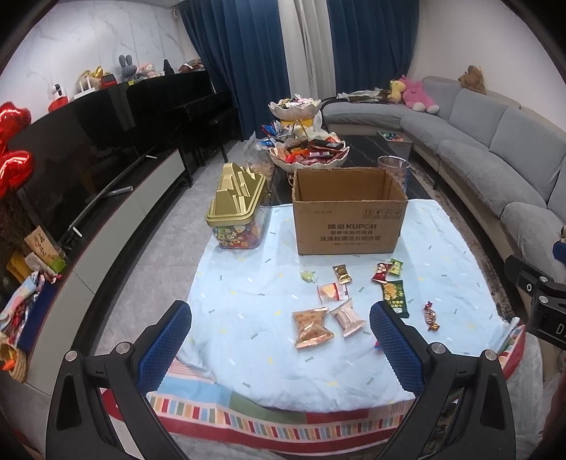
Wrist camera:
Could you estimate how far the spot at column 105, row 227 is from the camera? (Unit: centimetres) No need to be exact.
The depth is 90 centimetres.
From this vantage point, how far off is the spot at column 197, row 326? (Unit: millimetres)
That's 402 millimetres.
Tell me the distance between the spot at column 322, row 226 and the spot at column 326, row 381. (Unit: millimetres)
Straight line: 296 millimetres.
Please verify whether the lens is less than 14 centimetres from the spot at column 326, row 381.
nope
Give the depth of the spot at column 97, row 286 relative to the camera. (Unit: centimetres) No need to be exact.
Depth: 83 centimetres.
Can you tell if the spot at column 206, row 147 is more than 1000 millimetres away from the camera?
yep
